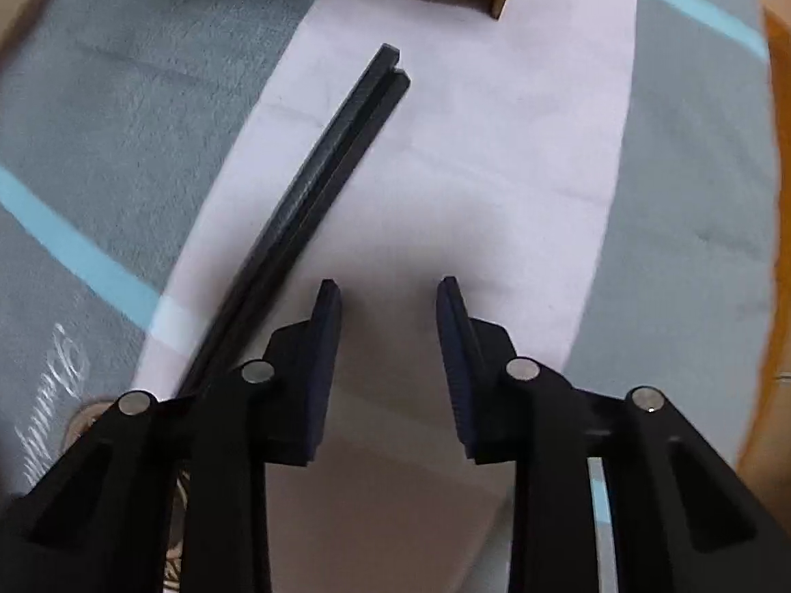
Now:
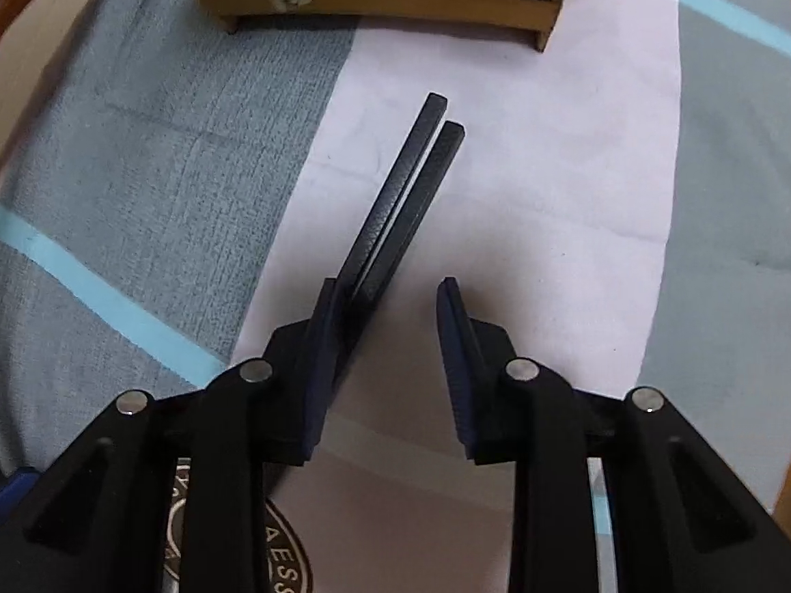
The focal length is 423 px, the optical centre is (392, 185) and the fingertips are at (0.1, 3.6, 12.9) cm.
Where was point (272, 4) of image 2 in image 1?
out of view
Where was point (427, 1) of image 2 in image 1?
out of view
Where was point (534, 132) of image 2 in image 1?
[482, 92]
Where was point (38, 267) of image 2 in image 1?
out of view
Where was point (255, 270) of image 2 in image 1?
[197, 201]
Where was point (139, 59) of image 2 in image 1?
[112, 3]
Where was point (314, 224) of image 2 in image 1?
[258, 159]
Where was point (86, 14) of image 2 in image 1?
out of view
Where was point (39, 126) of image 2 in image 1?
[9, 62]
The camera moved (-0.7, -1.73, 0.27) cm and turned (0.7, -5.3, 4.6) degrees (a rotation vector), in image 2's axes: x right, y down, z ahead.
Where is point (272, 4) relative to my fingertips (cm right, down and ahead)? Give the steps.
Match in image 1: out of view, so can't triangulate
Depth by eye ~ 15.0 cm
Right of the camera ~ -4.7 cm
Down from the camera ~ -7.1 cm
Offset = (right, down, depth) - fingertips = (-4.7, -7.1, 15.0) - (0.1, 3.6, 12.9) = (-4.8, -10.7, 2.1) cm
Would the fingertips close on that exact spot? no
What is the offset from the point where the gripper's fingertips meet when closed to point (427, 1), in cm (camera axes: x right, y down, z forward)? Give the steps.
Match in image 1: out of view, so can't triangulate
Depth by eye ~ 13.9 cm
Right of the camera ~ 1.2 cm
Down from the camera ~ -6.5 cm
Offset = (right, down, depth) - fingertips = (1.2, -6.5, 13.9) - (0.1, 3.6, 12.9) = (1.1, -10.1, 1.0) cm
Would the fingertips close on that exact spot? no
